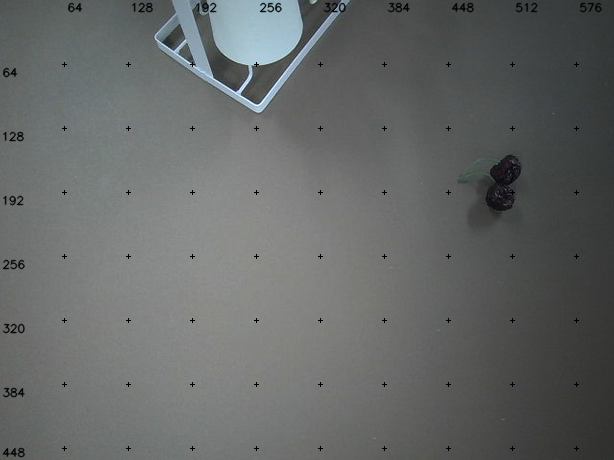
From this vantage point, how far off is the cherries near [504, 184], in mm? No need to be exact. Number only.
420
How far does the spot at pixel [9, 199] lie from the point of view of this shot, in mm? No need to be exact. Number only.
422
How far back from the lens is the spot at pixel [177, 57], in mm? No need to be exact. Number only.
455
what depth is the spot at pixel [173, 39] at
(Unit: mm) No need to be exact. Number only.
465
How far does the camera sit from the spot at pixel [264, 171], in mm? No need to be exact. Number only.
433
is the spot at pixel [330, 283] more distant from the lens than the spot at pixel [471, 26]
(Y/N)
N
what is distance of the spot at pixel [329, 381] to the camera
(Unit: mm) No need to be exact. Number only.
389
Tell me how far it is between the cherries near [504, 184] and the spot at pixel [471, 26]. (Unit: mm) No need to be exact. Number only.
184
